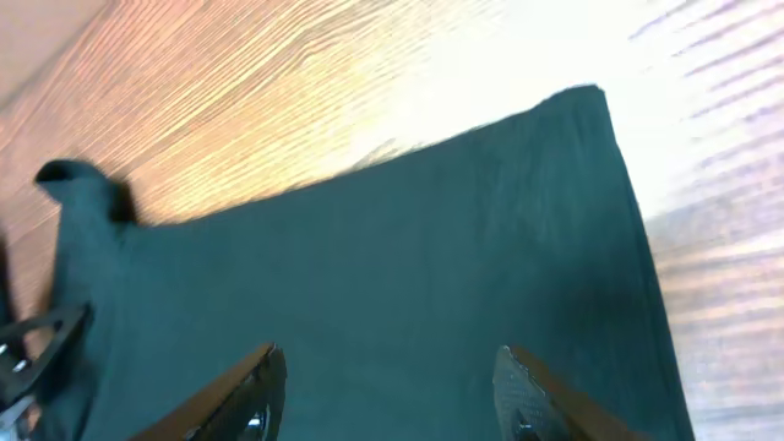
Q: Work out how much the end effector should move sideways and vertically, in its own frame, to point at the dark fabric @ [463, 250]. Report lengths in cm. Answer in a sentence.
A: In the gripper frame, pointing the fingers straight at the dark fabric @ [463, 250] calls for a shift of 4.5 cm right and 4.6 cm down.
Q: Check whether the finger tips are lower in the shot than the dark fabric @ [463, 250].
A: Yes.
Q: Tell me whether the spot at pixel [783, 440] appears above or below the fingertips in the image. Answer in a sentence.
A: The spot at pixel [783, 440] appears below the fingertips in the image.
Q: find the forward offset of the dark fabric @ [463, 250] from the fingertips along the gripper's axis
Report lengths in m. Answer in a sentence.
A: The dark fabric @ [463, 250] lies ahead of the gripper tips, along the gripper axis, by 0.139 m.
